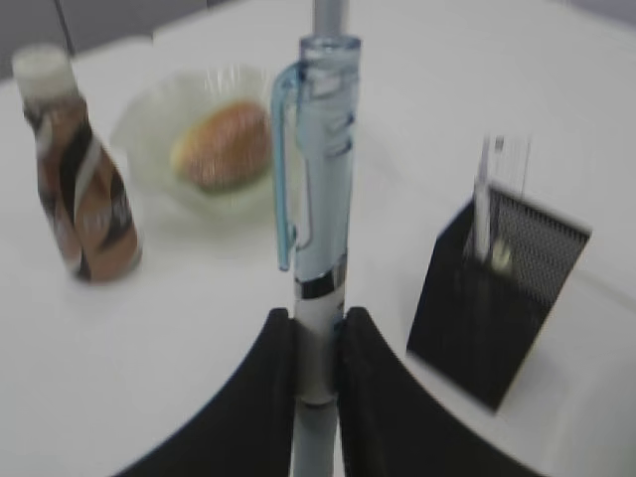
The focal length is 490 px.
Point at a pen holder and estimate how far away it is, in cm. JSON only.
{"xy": [482, 313], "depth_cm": 30.3}
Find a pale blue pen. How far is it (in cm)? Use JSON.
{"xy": [319, 84], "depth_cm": 8.4}
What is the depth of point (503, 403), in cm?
32.8
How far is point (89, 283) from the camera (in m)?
0.390
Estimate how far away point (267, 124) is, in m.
0.488
